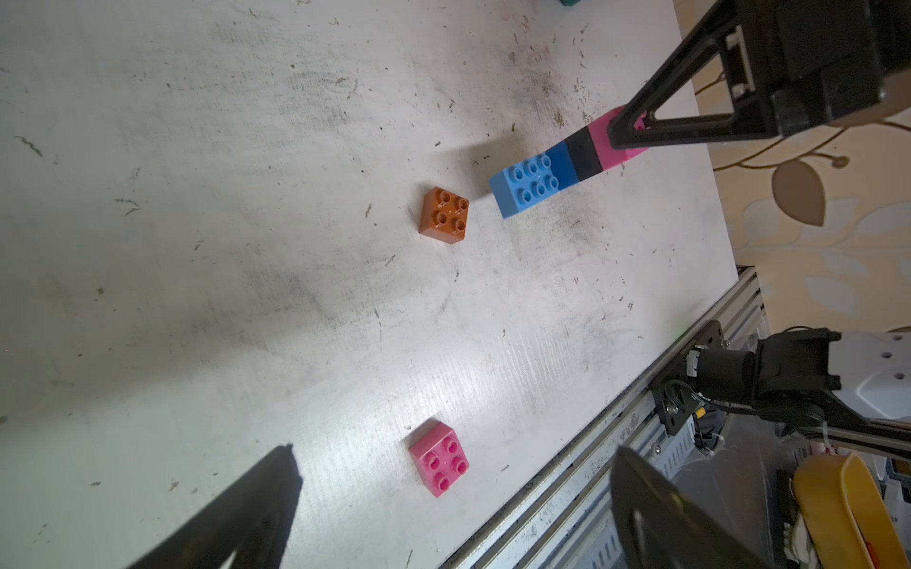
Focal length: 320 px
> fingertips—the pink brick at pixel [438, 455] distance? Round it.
0.14 meters.
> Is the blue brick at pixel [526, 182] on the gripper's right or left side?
Right.
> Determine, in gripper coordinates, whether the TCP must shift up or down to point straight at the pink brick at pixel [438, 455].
Down.
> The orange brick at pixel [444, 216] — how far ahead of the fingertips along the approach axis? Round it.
0.17 meters.
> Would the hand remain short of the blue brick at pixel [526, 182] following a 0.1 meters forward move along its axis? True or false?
True.
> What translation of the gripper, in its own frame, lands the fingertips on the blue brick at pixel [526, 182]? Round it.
Right by 0.06 meters, up by 0.04 meters, forward by 0.19 meters.
